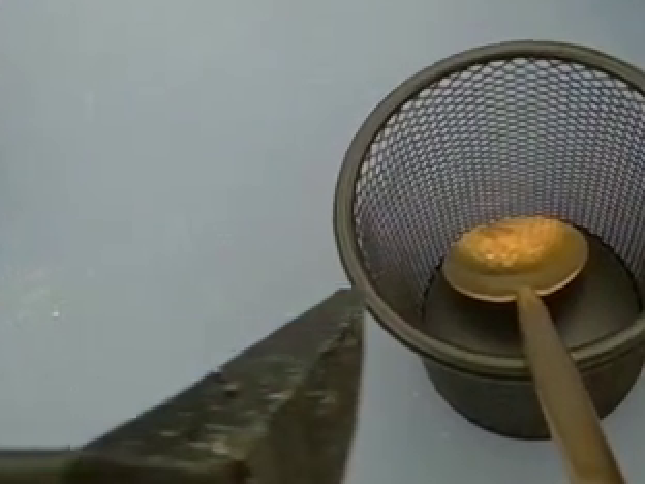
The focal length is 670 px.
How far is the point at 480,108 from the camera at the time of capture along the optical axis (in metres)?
0.181

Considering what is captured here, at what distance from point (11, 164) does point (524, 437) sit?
0.893 ft

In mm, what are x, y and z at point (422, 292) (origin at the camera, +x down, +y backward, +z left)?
(17, -226, -35)

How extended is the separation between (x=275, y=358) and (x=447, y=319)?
5.95 inches

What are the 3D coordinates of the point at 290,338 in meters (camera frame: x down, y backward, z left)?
(0.012, -0.087, 0.004)

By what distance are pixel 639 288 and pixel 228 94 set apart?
21.1cm

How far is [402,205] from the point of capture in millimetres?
192

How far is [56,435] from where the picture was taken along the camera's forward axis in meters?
0.278

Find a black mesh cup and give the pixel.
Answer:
[526,133]

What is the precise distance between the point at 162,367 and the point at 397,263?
122mm

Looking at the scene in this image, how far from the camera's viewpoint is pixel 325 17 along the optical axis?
1.087ft

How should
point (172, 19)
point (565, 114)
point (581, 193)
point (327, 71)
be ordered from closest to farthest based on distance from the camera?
point (565, 114), point (581, 193), point (327, 71), point (172, 19)

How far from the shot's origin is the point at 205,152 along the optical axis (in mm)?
317

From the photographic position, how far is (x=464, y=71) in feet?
0.568

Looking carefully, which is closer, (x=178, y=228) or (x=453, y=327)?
(x=453, y=327)

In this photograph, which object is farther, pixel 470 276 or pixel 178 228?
pixel 178 228

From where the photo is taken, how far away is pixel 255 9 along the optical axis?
0.349 metres

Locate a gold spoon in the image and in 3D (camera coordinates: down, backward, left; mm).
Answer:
(519, 255), at (5, -212, -65)

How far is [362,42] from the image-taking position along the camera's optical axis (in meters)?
0.317
